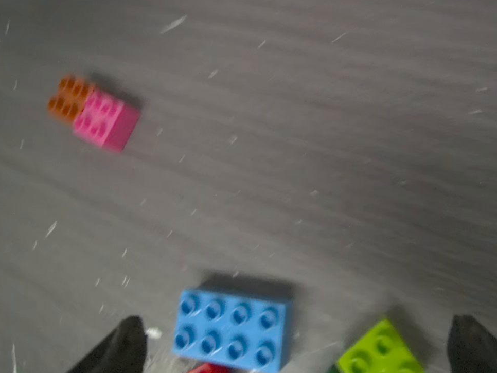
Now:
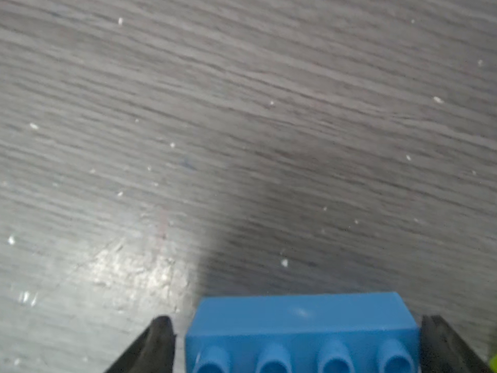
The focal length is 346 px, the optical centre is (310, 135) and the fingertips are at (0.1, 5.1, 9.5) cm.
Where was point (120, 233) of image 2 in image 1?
[166, 251]
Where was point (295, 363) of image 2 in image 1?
[224, 307]
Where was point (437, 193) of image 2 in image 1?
[313, 242]
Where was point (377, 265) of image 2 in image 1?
[279, 279]
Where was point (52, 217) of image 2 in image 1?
[143, 242]
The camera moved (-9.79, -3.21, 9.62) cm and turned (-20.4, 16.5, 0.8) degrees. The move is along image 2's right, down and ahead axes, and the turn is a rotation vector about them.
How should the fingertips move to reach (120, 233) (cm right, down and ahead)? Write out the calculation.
Match in image 1: (166, 251)
Lens distortion: small, but non-square pixels can throw off triangulation
Estimated depth ≈ 10.5 cm
Right of the camera ≈ -5.8 cm
Down from the camera ≈ 2.8 cm
Offset = (right, down, depth) - fingertips = (-5.8, 2.8, 10.5) - (0.1, 5.1, 9.5) = (-5.9, -2.3, 1.0) cm
If I closed now, would that point be between the fingertips? no
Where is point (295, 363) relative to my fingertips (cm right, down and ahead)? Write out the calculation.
Match in image 1: (224, 307)
Lens distortion: small
With the camera's turn undone = (224, 307) rotated by (20.4, -16.5, -0.8) degrees = (124, 184)
Parallax in y = 184 - 363 = -179 px
Pixels from centre = 184 - 135 = 49 px
Depth = (focal length · move down - pixels from centre · move ahead) / parallax = (346 · (-3.21) - 49 · 9.62) / (-179) = (-1110.66 - 471.38) / (-179) = -1582.04 / (-179) = 8.8 cm
Right of the camera ≈ -0.4 cm
Down from the camera ≈ 5.4 cm
Offset = (right, down, depth) - fingertips = (-0.4, 5.4, 8.8) - (0.1, 5.1, 9.5) = (-0.5, 0.3, -0.7) cm
If I closed now, would that point be between the fingertips? yes
